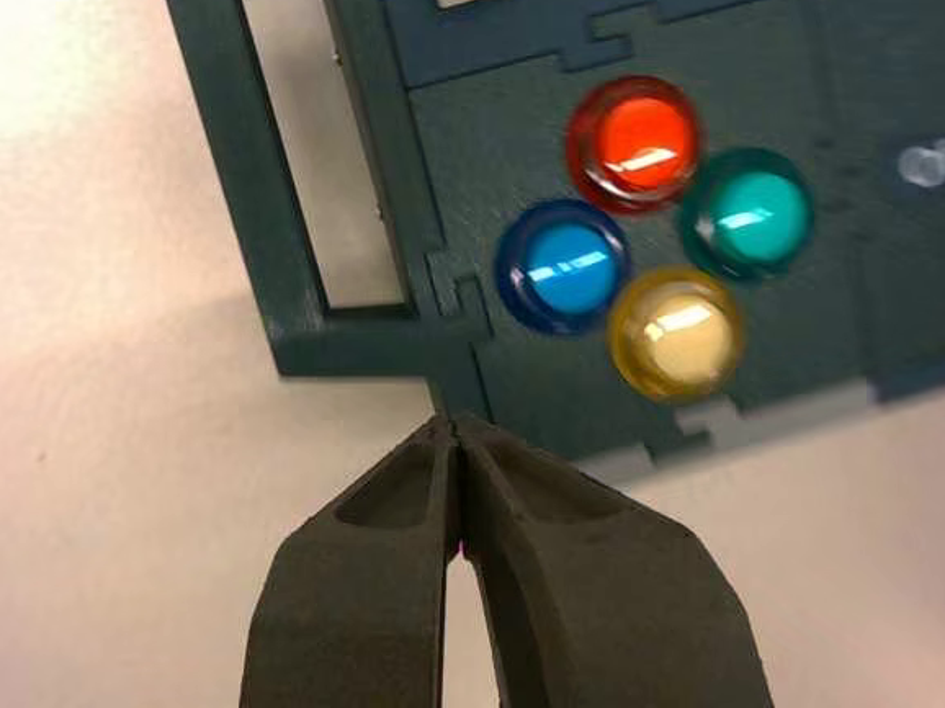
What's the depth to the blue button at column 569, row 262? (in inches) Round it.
About 6 in
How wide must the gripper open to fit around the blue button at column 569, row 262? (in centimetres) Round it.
About 2 cm
